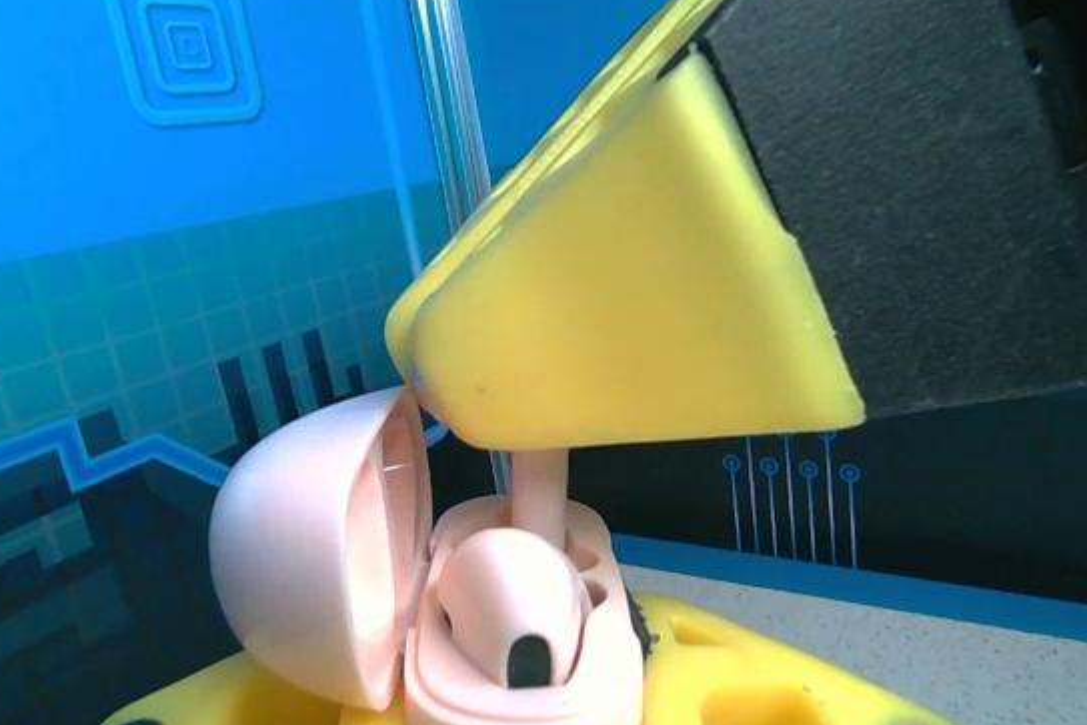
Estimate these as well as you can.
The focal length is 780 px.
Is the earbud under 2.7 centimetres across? yes
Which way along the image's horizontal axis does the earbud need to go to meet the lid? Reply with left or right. left
